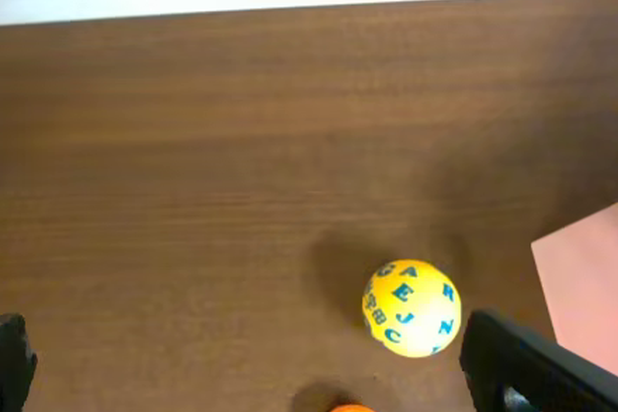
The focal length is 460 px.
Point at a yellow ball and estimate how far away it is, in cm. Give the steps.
Position in the image: (410, 298)
Edge pixels: (363, 308), (459, 308)
Size in pixels = 459 - 363 = 96 px
Physical size ≈ 6.3 cm
Distance from the camera = focal length * physical size / size in pixels = 460 * 6.3 / 96 = 30.2 cm
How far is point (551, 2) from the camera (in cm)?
47.9
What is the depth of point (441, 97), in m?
0.434
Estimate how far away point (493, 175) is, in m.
0.402
